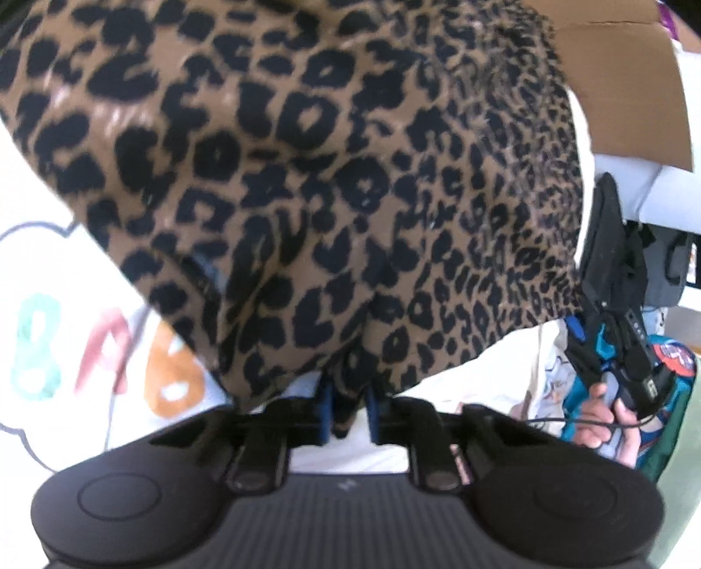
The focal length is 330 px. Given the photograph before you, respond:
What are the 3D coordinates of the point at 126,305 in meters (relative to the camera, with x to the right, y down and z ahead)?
(-0.070, 0.005, 0.084)

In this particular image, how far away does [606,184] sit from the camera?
1.095ft

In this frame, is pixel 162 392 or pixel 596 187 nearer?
pixel 162 392

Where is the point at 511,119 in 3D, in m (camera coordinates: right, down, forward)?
(0.118, -0.127, 0.196)

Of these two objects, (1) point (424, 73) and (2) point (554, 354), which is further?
(2) point (554, 354)

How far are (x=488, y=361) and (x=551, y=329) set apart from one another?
0.513ft

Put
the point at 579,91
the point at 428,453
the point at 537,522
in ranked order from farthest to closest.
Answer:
the point at 579,91 → the point at 428,453 → the point at 537,522

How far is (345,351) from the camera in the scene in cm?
14.4

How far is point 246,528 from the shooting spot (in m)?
0.041

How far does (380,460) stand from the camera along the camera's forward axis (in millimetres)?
168

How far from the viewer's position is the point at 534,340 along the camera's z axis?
28.2cm

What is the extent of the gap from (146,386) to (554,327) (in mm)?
380

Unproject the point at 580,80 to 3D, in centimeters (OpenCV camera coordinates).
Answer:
(27.6, -25.4, 25.2)

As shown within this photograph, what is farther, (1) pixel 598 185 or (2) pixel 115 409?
(1) pixel 598 185

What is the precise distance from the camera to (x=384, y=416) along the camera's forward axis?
0.095 metres

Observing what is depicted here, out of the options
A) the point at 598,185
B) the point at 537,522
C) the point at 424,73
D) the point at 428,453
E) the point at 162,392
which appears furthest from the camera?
the point at 598,185

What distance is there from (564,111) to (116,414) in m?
0.437

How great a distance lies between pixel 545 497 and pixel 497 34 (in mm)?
279

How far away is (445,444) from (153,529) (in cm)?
6.5

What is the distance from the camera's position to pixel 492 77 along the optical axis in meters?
0.173

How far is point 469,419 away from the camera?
8.1cm

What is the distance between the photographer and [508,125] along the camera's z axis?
0.633ft
